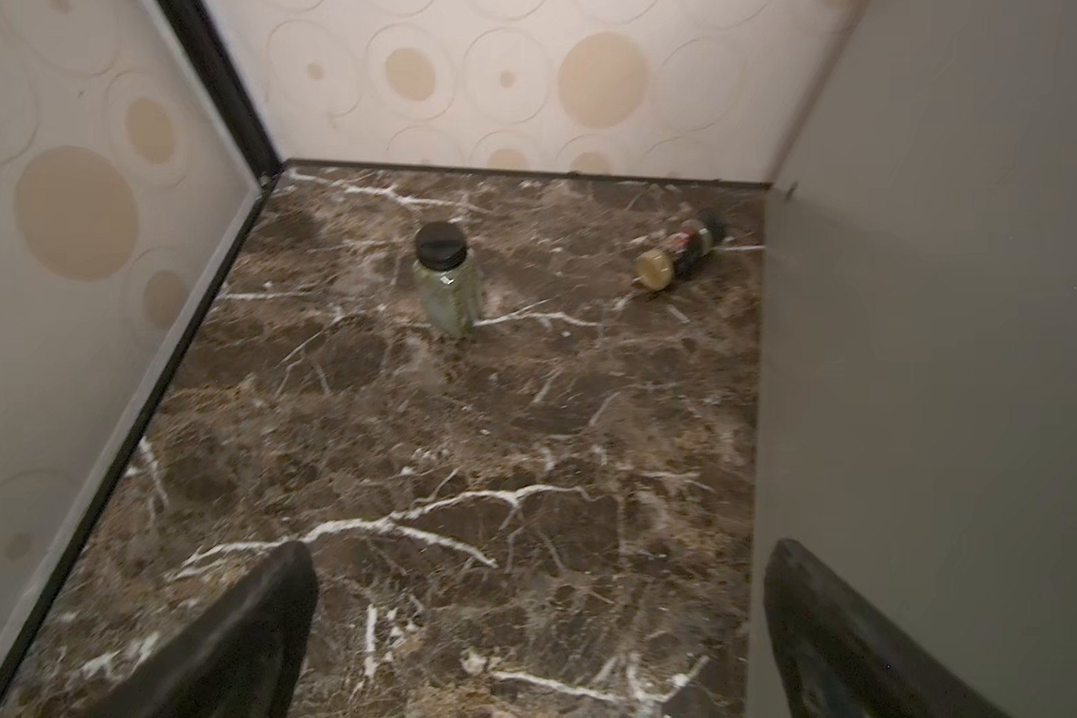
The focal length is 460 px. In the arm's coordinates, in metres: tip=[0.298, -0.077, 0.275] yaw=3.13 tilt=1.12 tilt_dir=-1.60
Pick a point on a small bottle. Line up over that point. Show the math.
Small bottle: pixel (445, 268)
Where the gripper would land: (515, 653)
Error right in the picture ~ -0.062 m
Error up in the picture ~ 0.234 m
Picture right, in the arm's axes = (cos(yaw), sin(yaw)) = (cos(3.13), sin(3.13)) = (-1.000, 0.012)
Picture up, in the arm's axes = (-sin(yaw), cos(yaw)) = (-0.012, -1.000)
Move = error right * picture right + error up * picture up = -0.062 * (-1.000, 0.012) + 0.234 * (-0.012, -1.000) = (0.059, -0.235) m
Target = tip + move = (0.298, -0.077) + (0.059, -0.235) = (0.357, -0.312) m
Length of the move = sqrt(0.059**2 + (-0.235)**2) = 0.242 m
Lined up before the move (within 0.02 m)? 0.242 >= 0.02, so no
